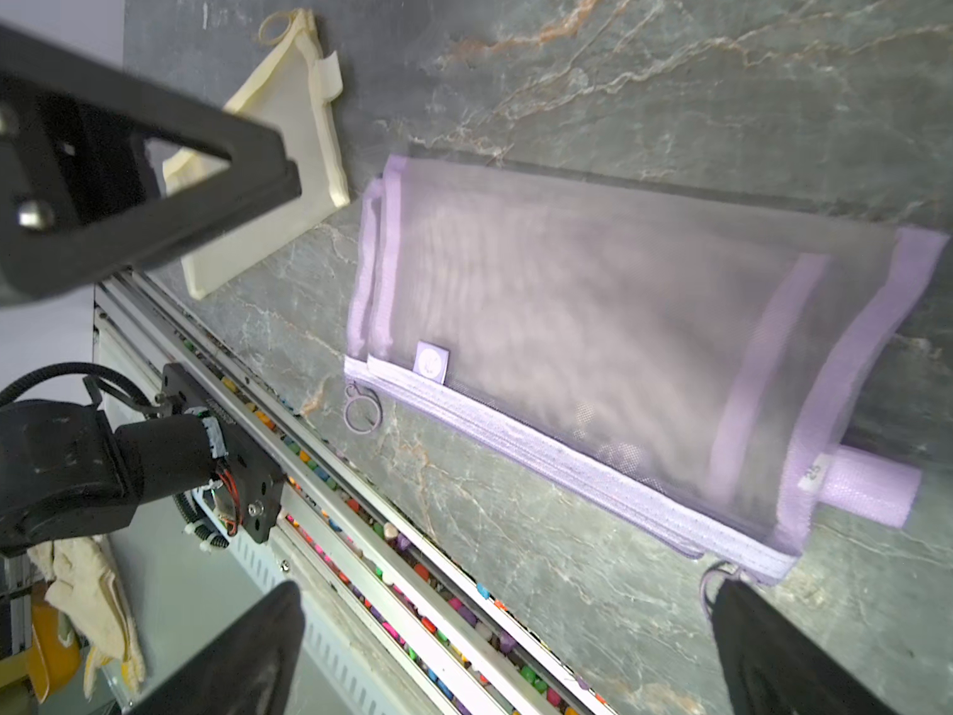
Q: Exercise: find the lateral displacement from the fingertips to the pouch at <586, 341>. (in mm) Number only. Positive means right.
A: 35
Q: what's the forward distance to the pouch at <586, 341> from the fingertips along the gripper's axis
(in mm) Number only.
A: 116
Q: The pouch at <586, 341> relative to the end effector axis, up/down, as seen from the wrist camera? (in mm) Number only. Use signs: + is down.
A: -12
